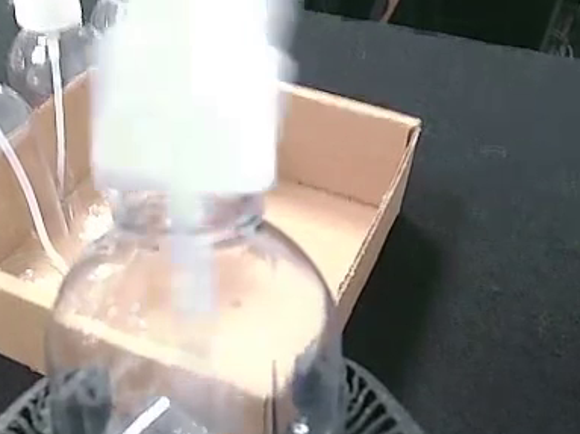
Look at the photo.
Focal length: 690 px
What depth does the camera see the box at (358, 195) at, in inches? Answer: about 15.3 inches
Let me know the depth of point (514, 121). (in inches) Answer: about 16.6 inches
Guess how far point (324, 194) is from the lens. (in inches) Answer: about 15.5 inches
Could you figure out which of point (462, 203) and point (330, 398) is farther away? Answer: point (462, 203)
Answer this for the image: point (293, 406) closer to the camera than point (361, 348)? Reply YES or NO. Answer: YES
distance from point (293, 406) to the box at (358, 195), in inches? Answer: about 11.5 inches
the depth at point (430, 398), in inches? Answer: about 11.6 inches
